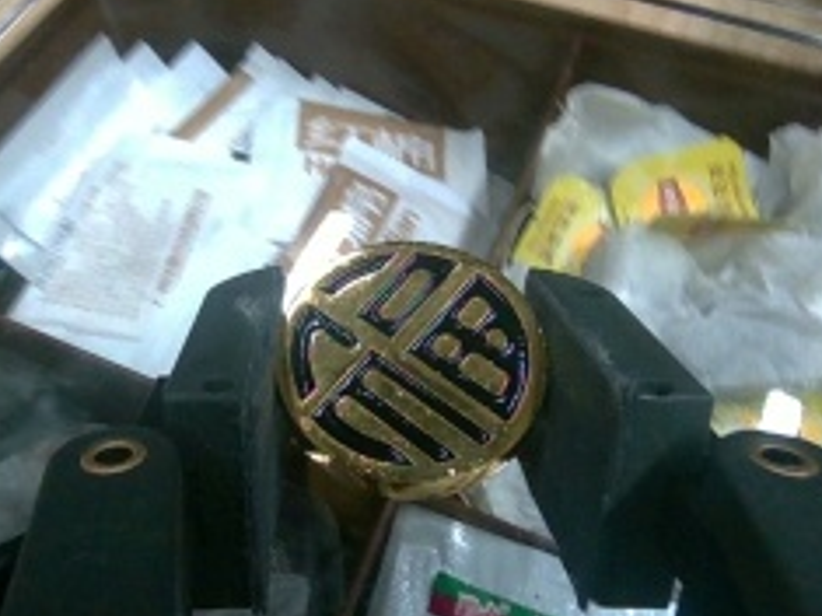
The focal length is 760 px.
What does the round gold-and-black patterned disc measure across?
=> 3.1cm
What distance separates the round gold-and-black patterned disc from the camera?
=> 9.4cm
